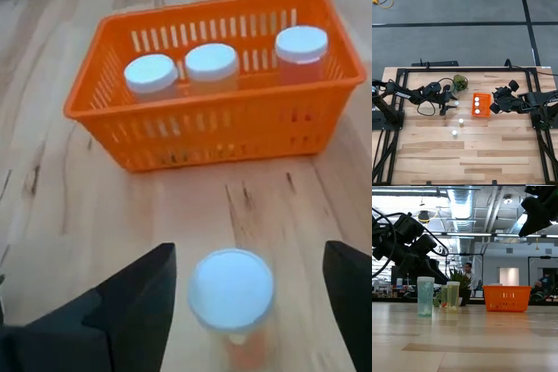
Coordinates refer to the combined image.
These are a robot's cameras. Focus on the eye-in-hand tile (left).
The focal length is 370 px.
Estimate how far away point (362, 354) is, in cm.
8.3
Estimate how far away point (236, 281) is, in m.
0.11
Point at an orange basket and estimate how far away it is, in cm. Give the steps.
Location: (217, 122)
Edge pixels: (69, 94), (362, 65)
Apparent size = sqrt((362 - 69)^2 + (94 - 65)^2) = 294 px
True size: about 15.2 cm
Distance = focal length * true size / apparent size = 370 * 15.2 / 294 = 19.1 cm
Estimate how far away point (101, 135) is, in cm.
20.0
